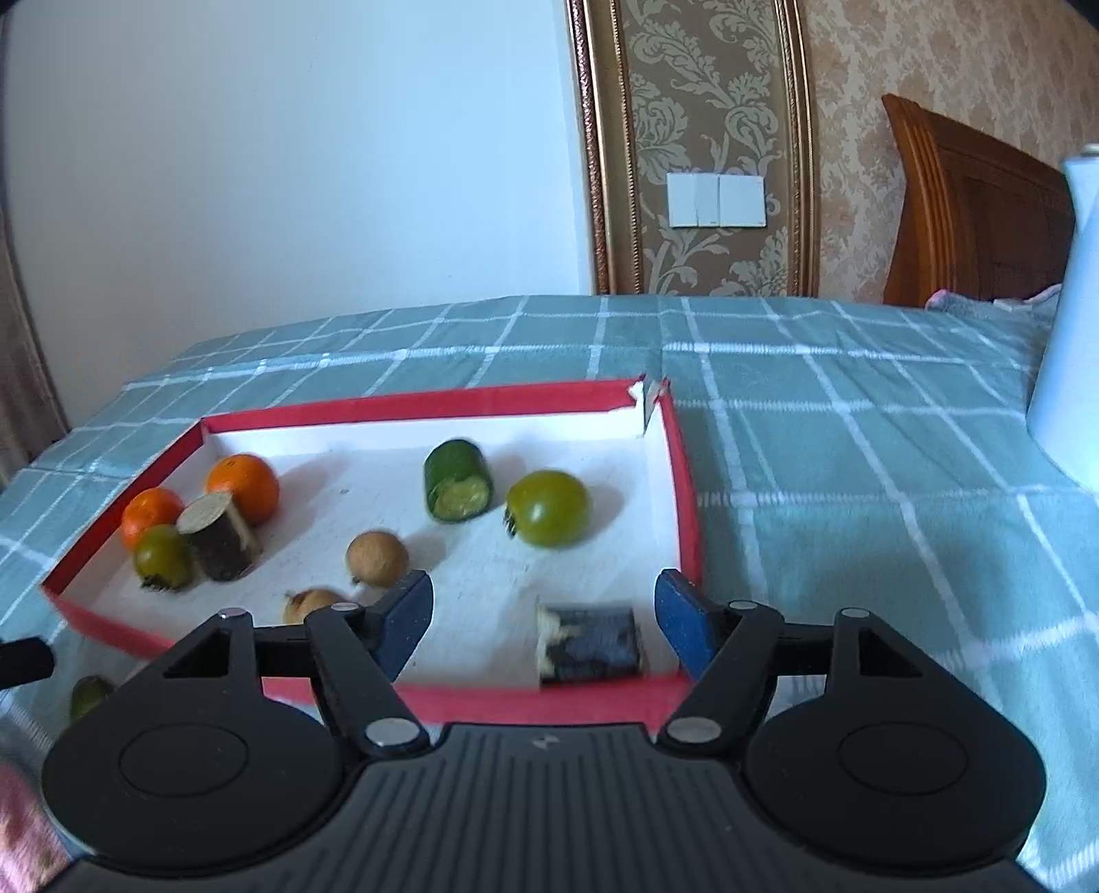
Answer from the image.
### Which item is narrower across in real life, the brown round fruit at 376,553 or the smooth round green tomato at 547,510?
The brown round fruit

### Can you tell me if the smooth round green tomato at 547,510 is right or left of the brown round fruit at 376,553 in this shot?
Right

